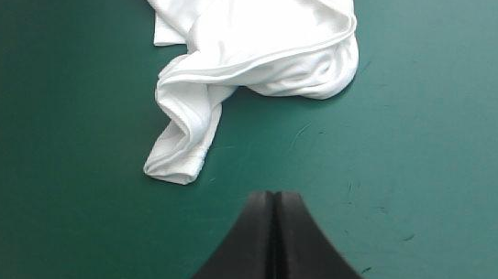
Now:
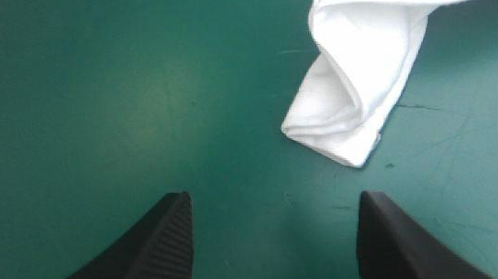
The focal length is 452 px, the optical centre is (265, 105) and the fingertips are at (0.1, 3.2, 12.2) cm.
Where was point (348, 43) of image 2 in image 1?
[177, 104]
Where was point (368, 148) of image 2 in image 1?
[198, 168]
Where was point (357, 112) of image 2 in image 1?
[187, 137]
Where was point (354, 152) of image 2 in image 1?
[189, 168]
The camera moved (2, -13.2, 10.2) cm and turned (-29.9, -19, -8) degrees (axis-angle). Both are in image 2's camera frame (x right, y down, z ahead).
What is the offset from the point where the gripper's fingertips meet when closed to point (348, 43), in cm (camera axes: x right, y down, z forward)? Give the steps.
Same point in image 1: (177, 104)
Lens distortion: small
Without the rotation = (177, 104) rotated by (29.9, 19, 8) degrees = (350, -160)
Parallax in y = -160 - 43 = -203 px
Pixels from centre = -160 - 105 = -265 px
Depth = (focal length * move down - pixels from centre * move ahead) / parallax = (452 * (-13.2) - (-265) * 10.2) / (-203) = (-5966.4 - (-2703)) / (-203) = -3263.4 / (-203) = 16.1 cm
Right of the camera = (x - centre x) * depth / focal length = (348 - 265) * 16.1 / 452 = 3.0 cm
Down from the camera = (y - centre y) * depth / focal length = (43 - 105) * 16.1 / 452 = -2.2 cm
From the fingertips = (right, down, depth) - fingertips = (3.0, -2.2, 16.1) - (0.1, 3.2, 12.2) = (2.9, -5.4, 3.9) cm
Would closing now pinch that exact spot? no
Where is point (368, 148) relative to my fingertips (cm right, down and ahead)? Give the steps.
Same point in image 1: (198, 168)
Lens distortion: small
Without the rotation = (198, 168) rotated by (29.9, 19, 8) degrees = (362, -79)
Parallax in y = -79 - 148 = -227 px
Pixels from centre = -79 - 105 = -184 px
Depth = (focal length * move down - pixels from centre * move ahead) / parallax = (452 * (-13.2) - (-184) * 10.2) / (-227) = (-5966.4 - (-1876.8)) / (-227) = -4089.6 / (-227) = 18.0 cm
Right of the camera = (x - centre x) * depth / focal length = (368 - 265) * 18.0 / 452 = 4.1 cm
Down from the camera = (y - centre y) * depth / focal length = (148 - 105) * 18.0 / 452 = 1.7 cm
From the fingertips = (right, down, depth) - fingertips = (4.1, 1.7, 18.0) - (0.1, 3.2, 12.2) = (4.0, -1.5, 5.8) cm
Would closing now pinch that exact spot? no
